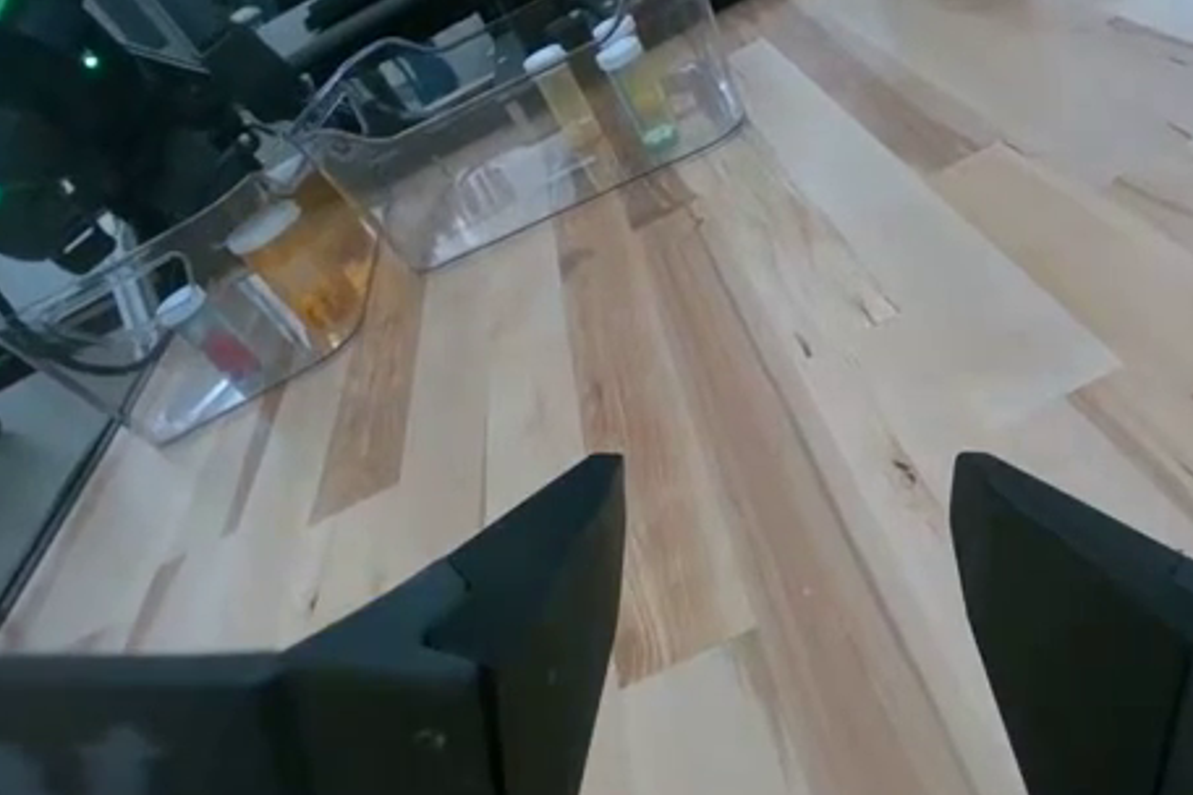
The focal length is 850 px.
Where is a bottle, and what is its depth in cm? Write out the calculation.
Location: (621, 61)
Endpoints: (612, 39), (670, 145)
Size in the image = sqrt((670 - 612)^2 + (145 - 39)^2) = 121 px
Actual size: about 6.9 cm
Depth = focal length * actual size / size in the image = 850 * 6.9 / 121 = 48.5 cm
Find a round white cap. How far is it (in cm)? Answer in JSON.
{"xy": [184, 302], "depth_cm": 48.3}
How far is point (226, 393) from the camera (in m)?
0.516
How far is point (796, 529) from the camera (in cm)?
27.2
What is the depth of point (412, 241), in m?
0.529
